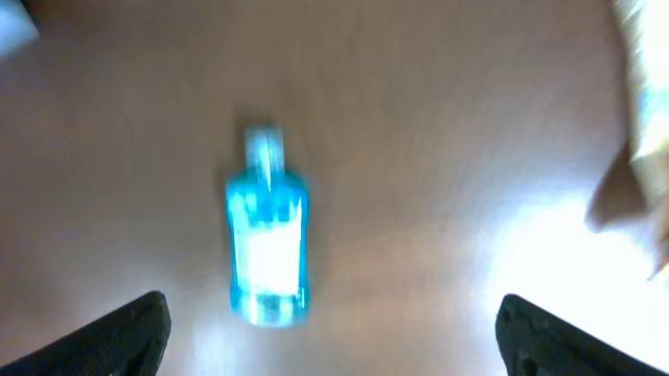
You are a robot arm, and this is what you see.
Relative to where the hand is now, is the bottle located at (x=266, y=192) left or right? left
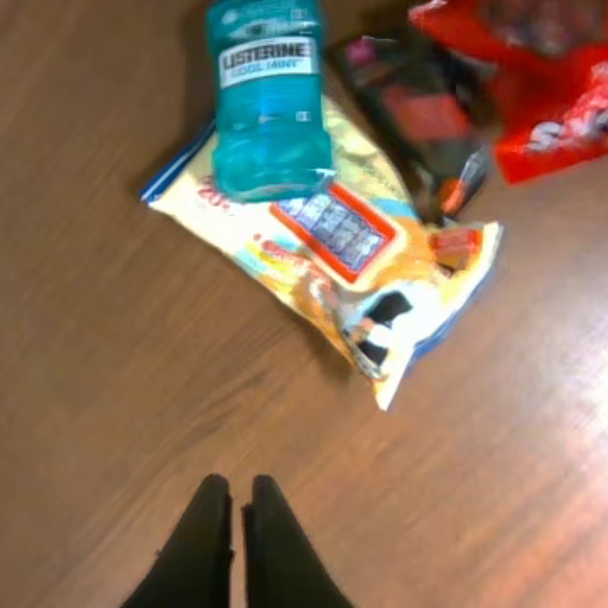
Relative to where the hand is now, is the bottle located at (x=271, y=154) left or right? right
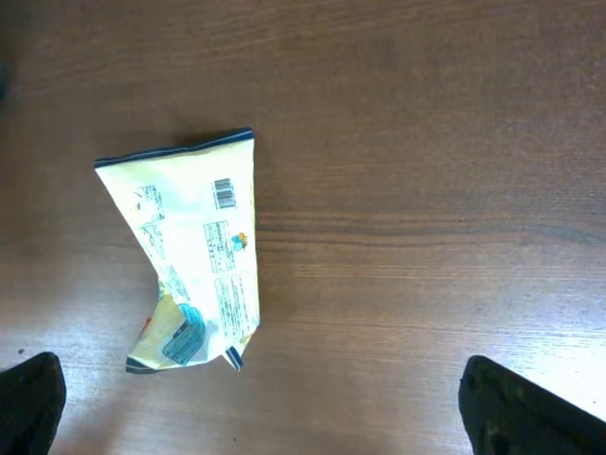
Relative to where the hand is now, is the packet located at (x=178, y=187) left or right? left
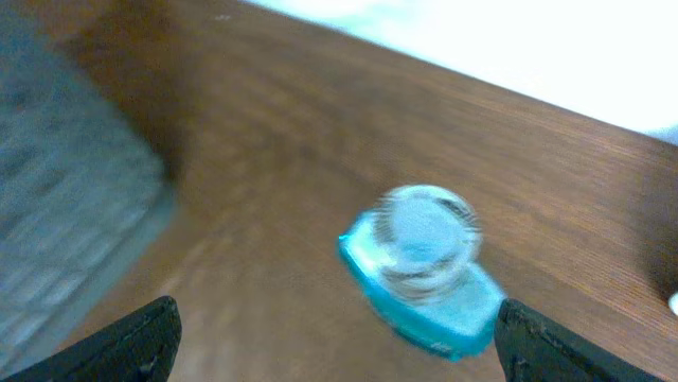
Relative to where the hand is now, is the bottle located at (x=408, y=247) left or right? right
